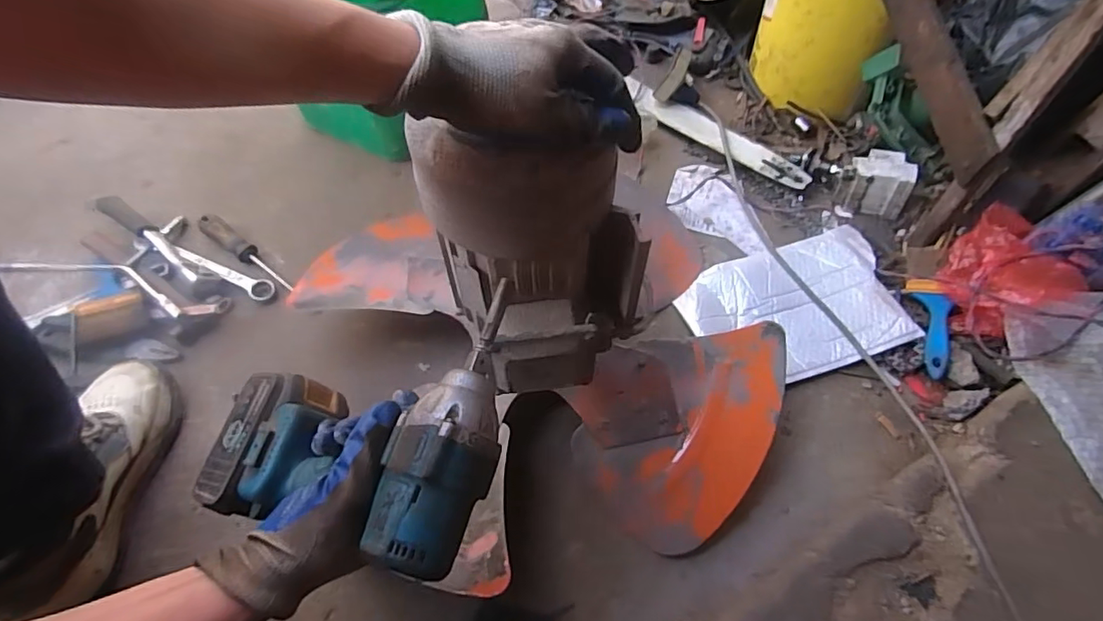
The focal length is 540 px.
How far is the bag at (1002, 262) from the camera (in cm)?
68.4
